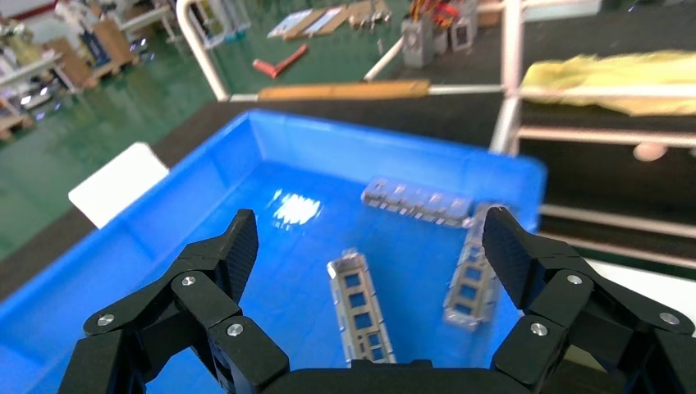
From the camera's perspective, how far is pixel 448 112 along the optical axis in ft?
1.857

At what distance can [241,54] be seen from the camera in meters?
4.542

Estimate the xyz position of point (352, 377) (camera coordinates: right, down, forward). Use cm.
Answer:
(0.1, 3.5, 7.1)

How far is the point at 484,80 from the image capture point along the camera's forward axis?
1.086m

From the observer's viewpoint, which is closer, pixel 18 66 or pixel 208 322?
pixel 208 322

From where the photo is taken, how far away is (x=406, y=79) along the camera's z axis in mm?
1176

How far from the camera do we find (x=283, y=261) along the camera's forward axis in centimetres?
37.5

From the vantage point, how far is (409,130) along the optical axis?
0.554 meters

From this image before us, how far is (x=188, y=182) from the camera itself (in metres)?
0.410

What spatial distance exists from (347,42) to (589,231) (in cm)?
390.6

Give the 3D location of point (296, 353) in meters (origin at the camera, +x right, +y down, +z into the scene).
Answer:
(-0.044, 0.129, 0.302)

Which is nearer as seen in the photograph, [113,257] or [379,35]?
[113,257]

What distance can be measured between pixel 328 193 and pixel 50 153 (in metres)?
3.869

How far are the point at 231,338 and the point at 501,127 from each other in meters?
0.507

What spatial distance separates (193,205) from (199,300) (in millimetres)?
353

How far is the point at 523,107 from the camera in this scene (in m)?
0.958

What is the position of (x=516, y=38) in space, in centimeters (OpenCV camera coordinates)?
(24.0, -23.4, 50.8)

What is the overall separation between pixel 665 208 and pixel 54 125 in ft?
15.672

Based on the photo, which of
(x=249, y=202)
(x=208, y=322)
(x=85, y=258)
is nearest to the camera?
(x=208, y=322)

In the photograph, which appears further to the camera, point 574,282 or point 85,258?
point 85,258

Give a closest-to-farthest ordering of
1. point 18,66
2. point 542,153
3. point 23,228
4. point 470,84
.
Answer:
1. point 470,84
2. point 542,153
3. point 23,228
4. point 18,66

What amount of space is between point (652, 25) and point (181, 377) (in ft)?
5.140

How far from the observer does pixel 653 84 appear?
791mm
